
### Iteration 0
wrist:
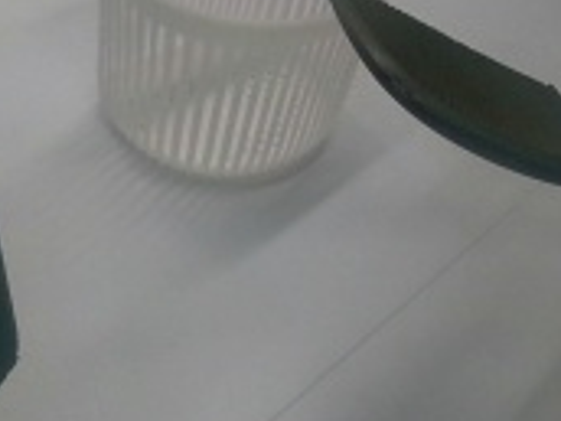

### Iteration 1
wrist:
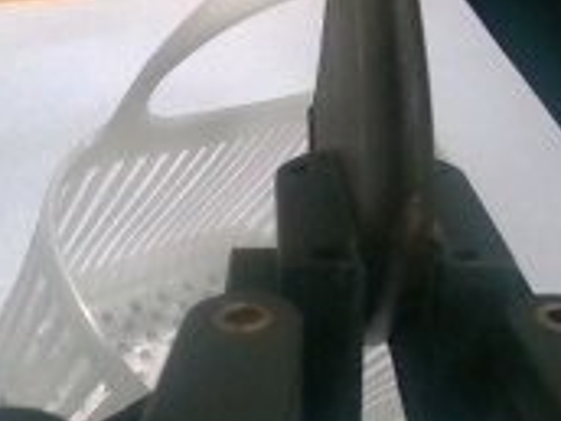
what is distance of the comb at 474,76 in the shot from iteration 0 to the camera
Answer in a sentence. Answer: It's about 199 mm away.
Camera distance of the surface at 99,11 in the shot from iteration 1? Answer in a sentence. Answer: Its depth is about 325 mm.
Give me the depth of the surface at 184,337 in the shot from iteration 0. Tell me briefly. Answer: 282 mm or so.
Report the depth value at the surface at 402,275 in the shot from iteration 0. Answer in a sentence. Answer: It's roughly 331 mm from the lens.
